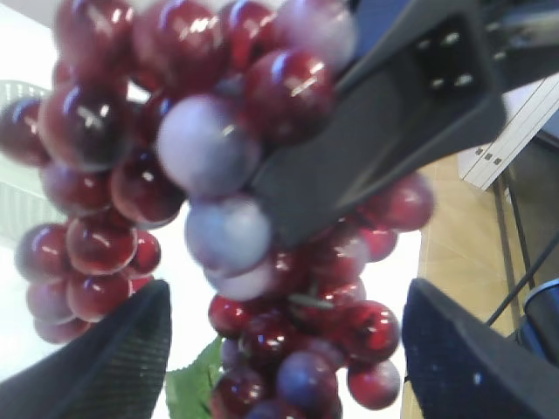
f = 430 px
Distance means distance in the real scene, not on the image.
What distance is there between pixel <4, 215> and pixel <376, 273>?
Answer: Approx. 45.7 centimetres.
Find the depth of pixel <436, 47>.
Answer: Approx. 10.7 centimetres.
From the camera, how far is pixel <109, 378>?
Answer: Approx. 8.1 centimetres.
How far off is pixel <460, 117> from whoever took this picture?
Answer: Approx. 10.8 centimetres.
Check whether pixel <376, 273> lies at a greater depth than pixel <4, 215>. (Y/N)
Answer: Y.
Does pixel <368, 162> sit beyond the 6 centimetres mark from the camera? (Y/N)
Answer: Y.
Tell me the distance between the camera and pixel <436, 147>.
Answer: Approx. 10.8 centimetres.
